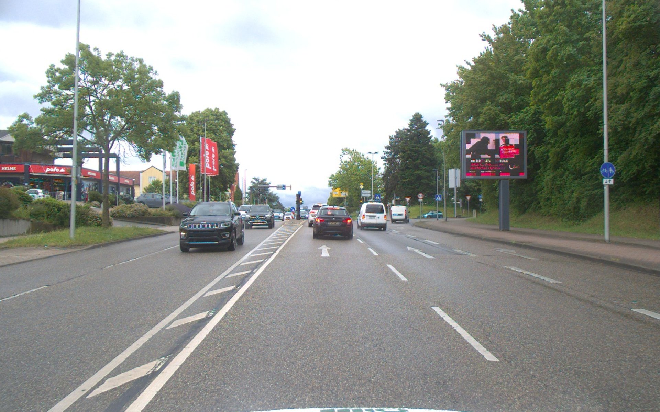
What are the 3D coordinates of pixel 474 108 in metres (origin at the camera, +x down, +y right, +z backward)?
(-7.28, 11.31, -45.00)

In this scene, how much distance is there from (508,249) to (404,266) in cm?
795

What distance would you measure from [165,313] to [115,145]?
21.9 meters

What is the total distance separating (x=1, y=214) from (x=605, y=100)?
30134mm

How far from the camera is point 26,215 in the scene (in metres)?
31.7

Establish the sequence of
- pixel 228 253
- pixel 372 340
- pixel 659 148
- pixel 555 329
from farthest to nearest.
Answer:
pixel 659 148 → pixel 228 253 → pixel 555 329 → pixel 372 340

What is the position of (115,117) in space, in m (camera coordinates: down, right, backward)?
(-3.60, -9.79, -24.67)

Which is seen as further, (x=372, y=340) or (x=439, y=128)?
(x=439, y=128)

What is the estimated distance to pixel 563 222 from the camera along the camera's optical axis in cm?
3474

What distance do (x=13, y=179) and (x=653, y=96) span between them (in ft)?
210

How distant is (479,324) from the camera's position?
293 inches

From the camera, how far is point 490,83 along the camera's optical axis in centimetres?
4263

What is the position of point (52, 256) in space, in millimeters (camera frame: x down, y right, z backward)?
(1719, -9444, -18533)

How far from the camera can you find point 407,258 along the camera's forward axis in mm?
16514

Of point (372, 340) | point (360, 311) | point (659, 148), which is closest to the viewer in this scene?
point (372, 340)

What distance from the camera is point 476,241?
25766 millimetres

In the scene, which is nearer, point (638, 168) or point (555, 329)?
point (555, 329)

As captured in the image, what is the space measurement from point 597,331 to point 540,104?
29.2 m

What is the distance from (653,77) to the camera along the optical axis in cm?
2253

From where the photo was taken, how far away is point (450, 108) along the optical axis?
55569 mm

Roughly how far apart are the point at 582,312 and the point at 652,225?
2095cm

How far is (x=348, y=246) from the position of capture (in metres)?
21.4
